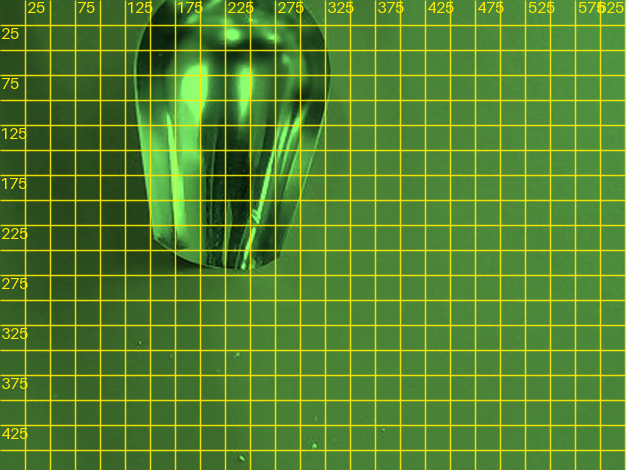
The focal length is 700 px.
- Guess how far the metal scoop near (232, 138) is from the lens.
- The distance between the camera and the metal scoop near (232, 138) comes out to 36.0 centimetres.
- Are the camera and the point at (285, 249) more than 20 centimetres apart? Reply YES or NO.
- YES
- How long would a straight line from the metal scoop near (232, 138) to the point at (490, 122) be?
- The metal scoop near (232, 138) and the point at (490, 122) are 13.9 centimetres apart.
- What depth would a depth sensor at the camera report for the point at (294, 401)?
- In camera coordinates, the point at (294, 401) has a depth of 37.8 centimetres.
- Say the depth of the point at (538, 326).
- The picture puts the point at (538, 326) at a depth of 37.4 centimetres.
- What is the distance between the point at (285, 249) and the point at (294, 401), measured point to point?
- The vector from the point at (285, 249) to the point at (294, 401) has a length of 8.2 centimetres.
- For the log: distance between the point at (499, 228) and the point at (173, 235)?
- Going straight from the point at (499, 228) to the point at (173, 235) covers 17.3 centimetres.
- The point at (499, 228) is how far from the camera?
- From the viewpoint of this photo, the point at (499, 228) is 37.7 centimetres away.
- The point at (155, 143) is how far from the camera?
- The distance from the camera to the point at (155, 143) is 35.6 centimetres.
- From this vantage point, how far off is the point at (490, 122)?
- The point at (490, 122) sits 37.9 centimetres from the camera.
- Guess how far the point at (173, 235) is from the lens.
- The estimated depth of the point at (173, 235) from the camera is 36.3 centimetres.
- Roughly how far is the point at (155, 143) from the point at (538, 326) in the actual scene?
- The distance separating the point at (155, 143) and the point at (538, 326) is roughly 22.3 centimetres.
